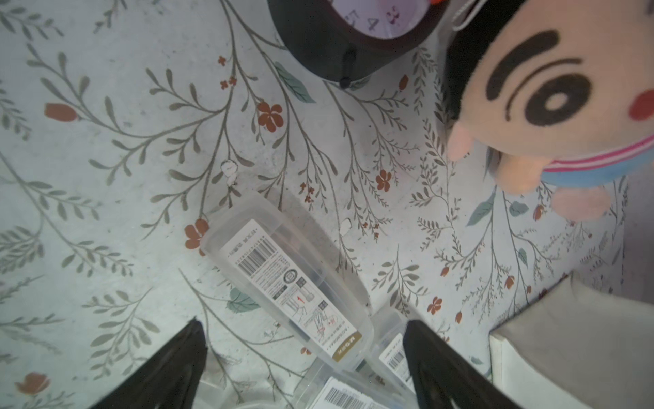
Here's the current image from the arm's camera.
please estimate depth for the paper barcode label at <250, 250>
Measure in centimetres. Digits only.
12.9
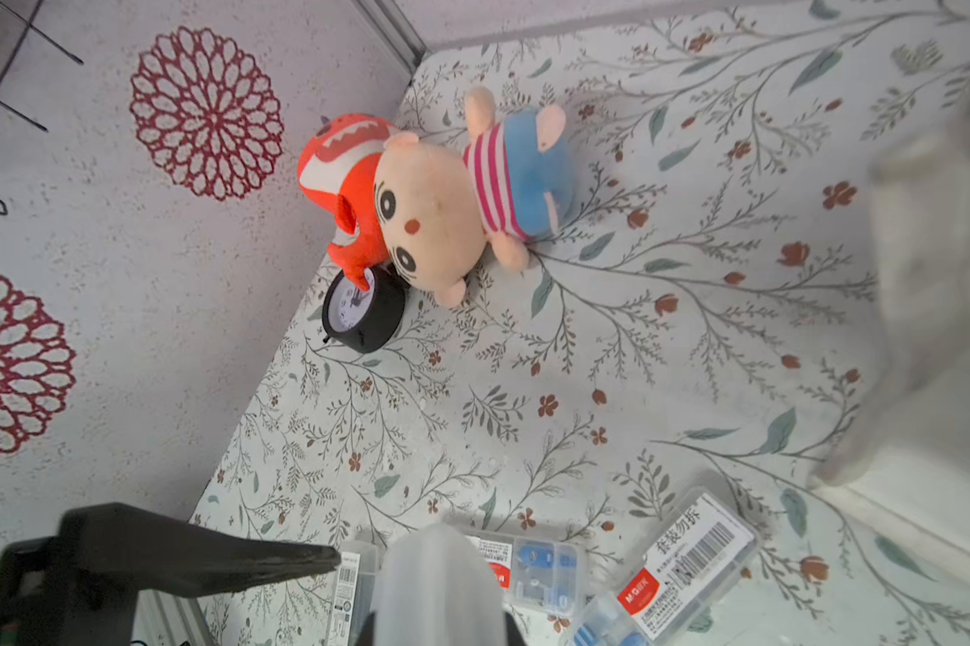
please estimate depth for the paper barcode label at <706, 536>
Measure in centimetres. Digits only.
25.7
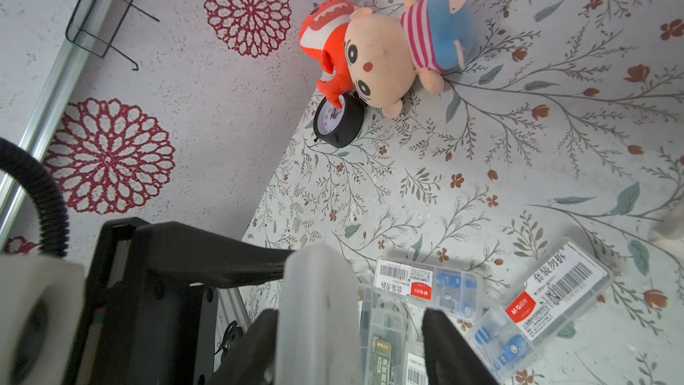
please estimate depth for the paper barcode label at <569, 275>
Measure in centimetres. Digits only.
22.8
